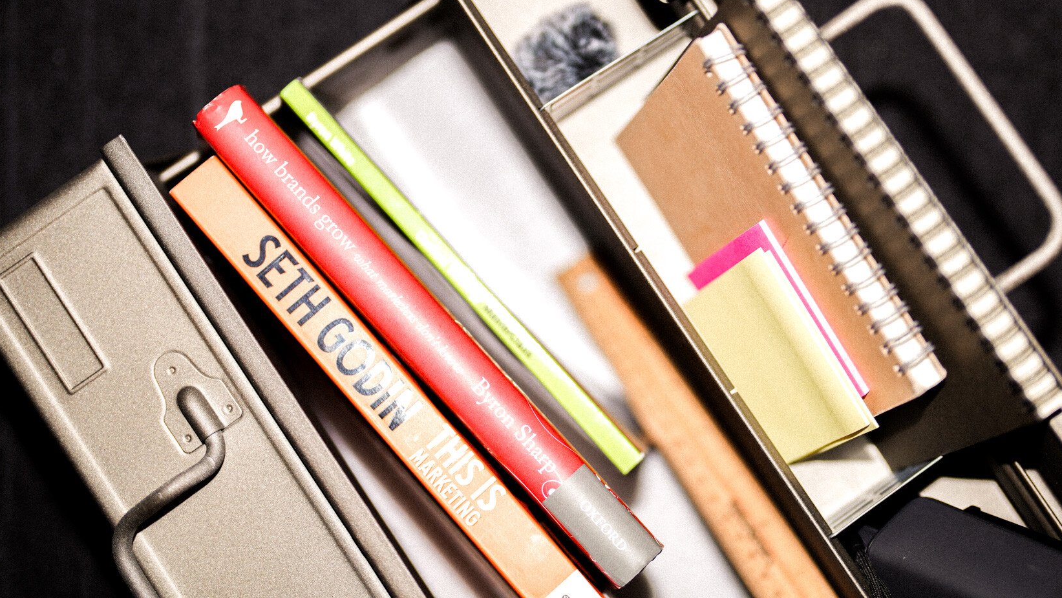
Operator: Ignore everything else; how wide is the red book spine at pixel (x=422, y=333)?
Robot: 2 cm.
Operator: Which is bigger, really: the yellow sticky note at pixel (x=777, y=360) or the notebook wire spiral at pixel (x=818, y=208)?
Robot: The notebook wire spiral.
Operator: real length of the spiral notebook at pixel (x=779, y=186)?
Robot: 14 cm.
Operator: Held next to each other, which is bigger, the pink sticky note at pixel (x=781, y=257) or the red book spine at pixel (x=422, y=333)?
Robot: The red book spine.
